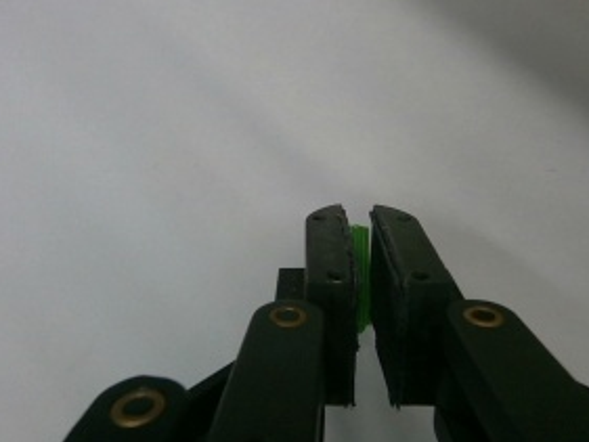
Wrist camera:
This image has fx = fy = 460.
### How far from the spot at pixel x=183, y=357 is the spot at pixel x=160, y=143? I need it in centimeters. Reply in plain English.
Close to 6.3 cm.

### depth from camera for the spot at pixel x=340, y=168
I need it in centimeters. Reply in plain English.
12.9 cm from the camera.

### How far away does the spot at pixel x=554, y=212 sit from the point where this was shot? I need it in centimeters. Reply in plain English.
Maybe 11.7 cm.

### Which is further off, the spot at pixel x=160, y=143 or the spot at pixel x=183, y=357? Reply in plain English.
the spot at pixel x=160, y=143

